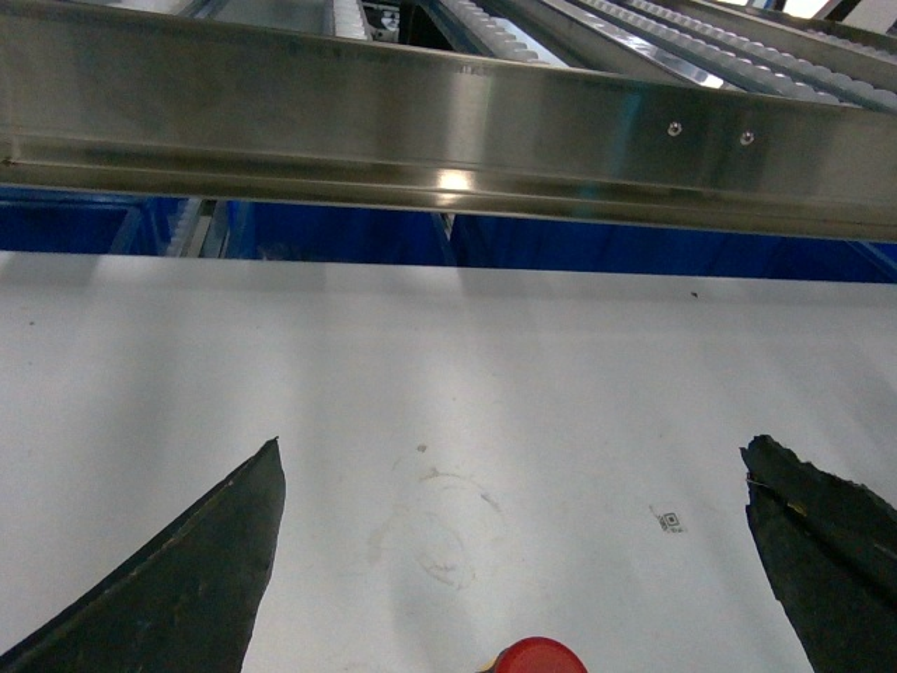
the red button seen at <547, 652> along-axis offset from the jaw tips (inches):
1.9
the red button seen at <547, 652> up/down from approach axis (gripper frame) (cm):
down by 13.6
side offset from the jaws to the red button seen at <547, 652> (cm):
right by 2.3
